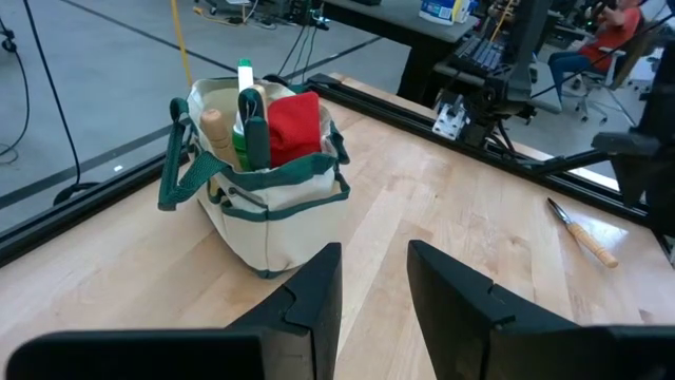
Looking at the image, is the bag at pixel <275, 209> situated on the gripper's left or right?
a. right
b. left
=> b.
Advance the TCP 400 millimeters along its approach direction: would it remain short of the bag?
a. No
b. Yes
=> a.
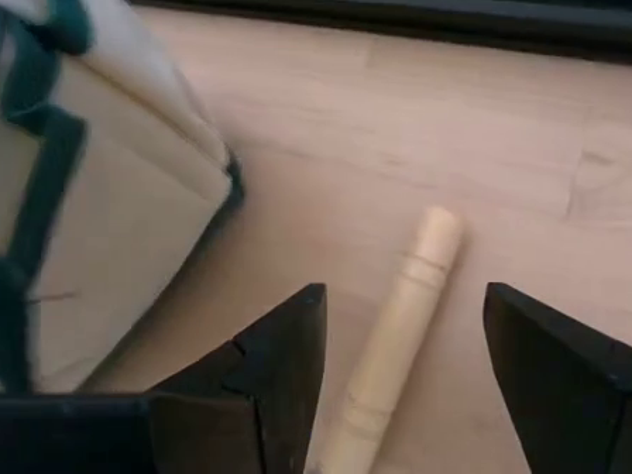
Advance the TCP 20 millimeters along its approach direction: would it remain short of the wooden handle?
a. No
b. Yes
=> b.
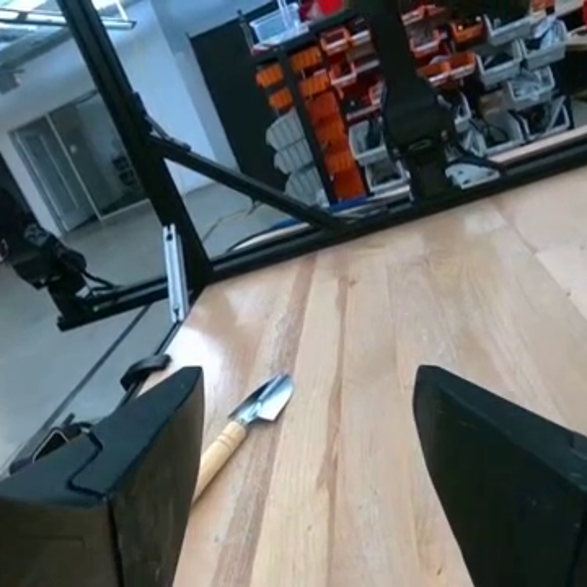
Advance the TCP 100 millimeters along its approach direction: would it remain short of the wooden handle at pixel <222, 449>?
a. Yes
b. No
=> a.
